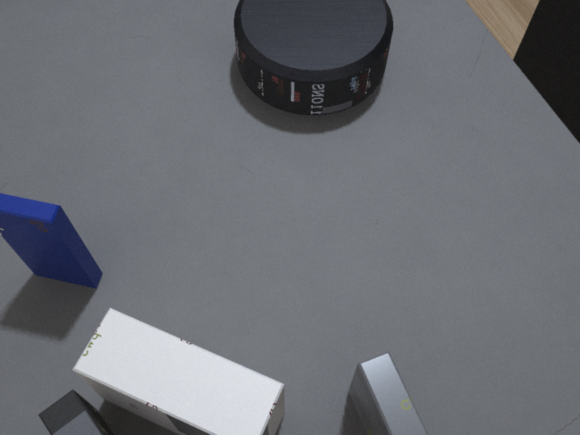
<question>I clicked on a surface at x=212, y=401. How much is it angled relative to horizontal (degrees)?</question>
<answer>0</answer>
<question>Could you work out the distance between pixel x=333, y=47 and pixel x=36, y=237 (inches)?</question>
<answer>7</answer>
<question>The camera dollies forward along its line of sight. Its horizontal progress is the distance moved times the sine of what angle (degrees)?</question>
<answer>29</answer>
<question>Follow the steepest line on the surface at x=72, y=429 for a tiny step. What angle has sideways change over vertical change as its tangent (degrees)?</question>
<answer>90</answer>
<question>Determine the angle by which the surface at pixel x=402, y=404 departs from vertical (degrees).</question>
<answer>90</answer>
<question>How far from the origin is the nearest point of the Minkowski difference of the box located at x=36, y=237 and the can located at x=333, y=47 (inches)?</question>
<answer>5</answer>
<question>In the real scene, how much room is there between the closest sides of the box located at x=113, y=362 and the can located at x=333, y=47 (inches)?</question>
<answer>6</answer>
